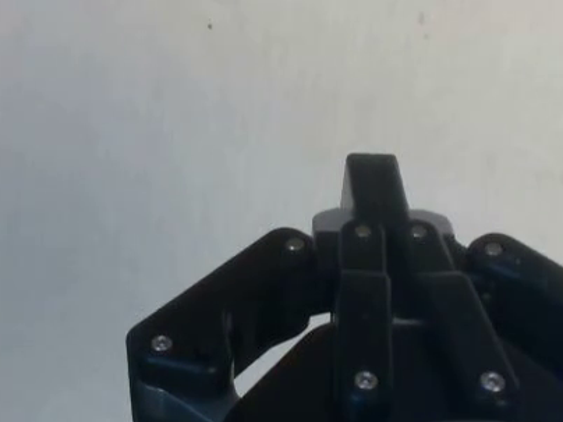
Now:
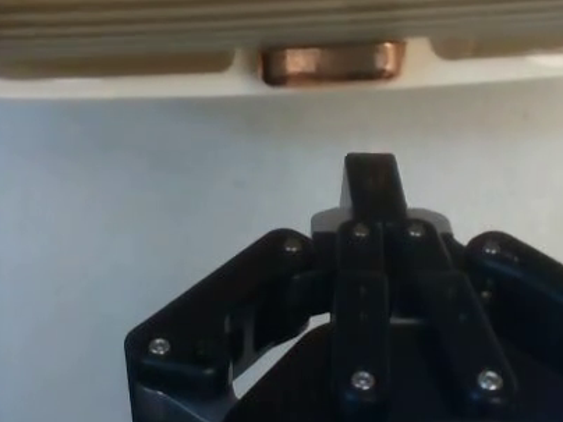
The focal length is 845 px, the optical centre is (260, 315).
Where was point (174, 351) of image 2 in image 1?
moved
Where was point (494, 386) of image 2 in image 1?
moved
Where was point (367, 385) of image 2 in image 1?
moved
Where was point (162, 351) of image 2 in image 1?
moved
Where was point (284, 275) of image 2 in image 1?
moved
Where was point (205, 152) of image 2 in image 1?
out of view
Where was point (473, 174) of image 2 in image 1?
out of view
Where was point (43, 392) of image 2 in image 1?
out of view
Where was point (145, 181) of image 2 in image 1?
out of view
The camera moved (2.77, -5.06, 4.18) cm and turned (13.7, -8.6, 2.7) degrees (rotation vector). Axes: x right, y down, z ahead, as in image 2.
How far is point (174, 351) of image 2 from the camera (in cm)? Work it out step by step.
In image 1: it moved, so can't triangulate
Depth by eye ~ 16.7 cm
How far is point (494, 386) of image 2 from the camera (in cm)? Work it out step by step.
In image 1: it moved, so can't triangulate
Depth by eye ~ 13.8 cm
